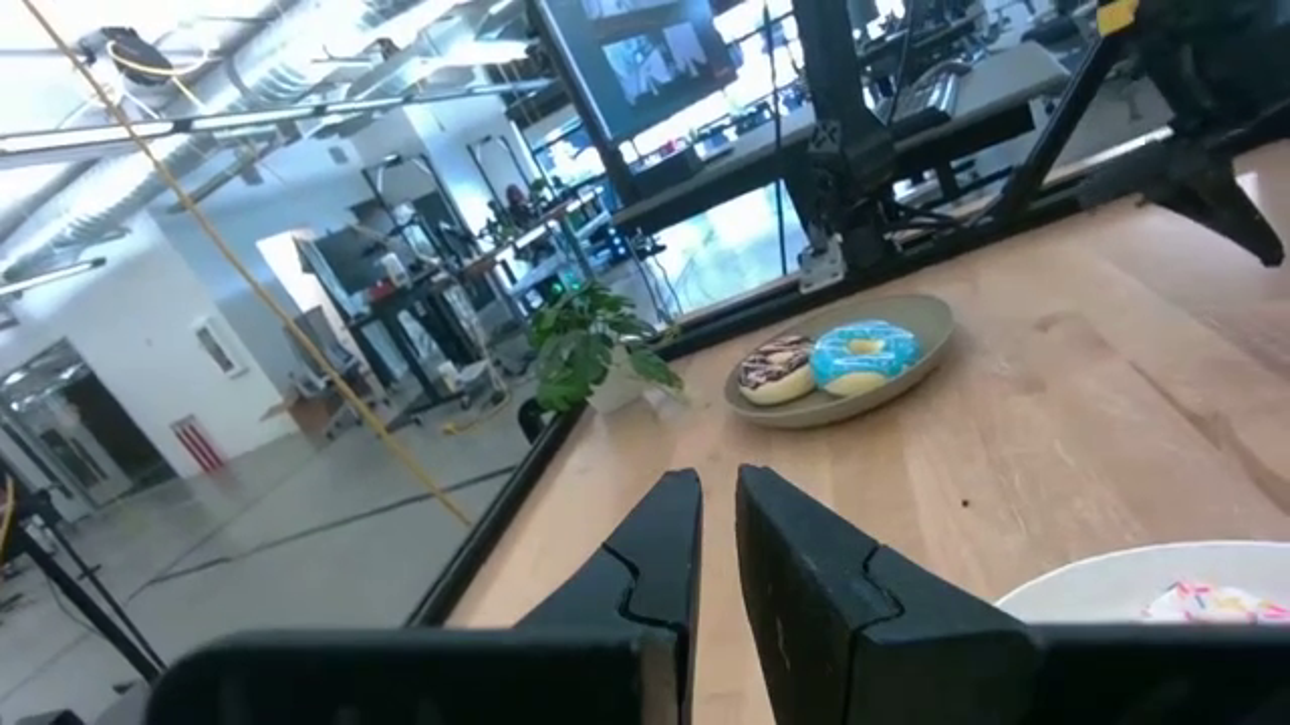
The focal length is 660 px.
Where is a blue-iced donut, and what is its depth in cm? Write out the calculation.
Pixel: (867, 351)
Edge pixels: (813, 373), (916, 338)
Span in the image = √((916 − 813)² + (373 − 338)²) = 109 px
True span ≈ 8.0 cm
Distance = focal length × true span / span in the image = 660 × 8.0 / 109 = 48.4 cm
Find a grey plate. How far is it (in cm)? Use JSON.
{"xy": [920, 313], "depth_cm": 56.4}
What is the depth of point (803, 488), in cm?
43.6
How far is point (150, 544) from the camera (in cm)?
404.4
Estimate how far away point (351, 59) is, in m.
4.266
